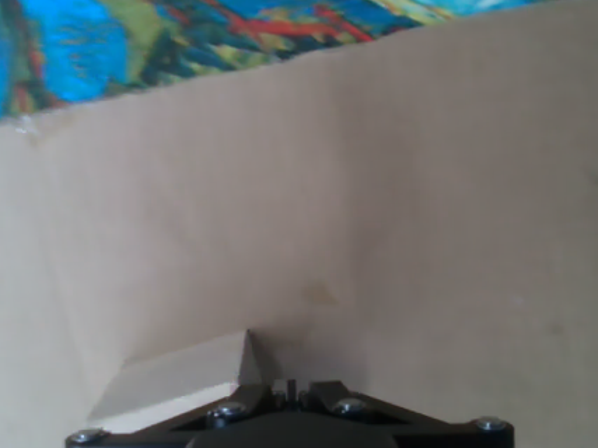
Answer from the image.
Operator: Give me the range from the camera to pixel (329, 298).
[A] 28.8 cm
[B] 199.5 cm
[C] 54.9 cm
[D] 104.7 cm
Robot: A
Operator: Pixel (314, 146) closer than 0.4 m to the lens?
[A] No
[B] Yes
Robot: B
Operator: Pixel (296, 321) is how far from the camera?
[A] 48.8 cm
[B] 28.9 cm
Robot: B
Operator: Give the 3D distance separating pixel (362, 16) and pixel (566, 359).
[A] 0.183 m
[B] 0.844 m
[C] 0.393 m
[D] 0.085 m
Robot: A
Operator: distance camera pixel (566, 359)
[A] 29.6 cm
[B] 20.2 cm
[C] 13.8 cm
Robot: A
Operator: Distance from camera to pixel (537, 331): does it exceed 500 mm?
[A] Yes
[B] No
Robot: B
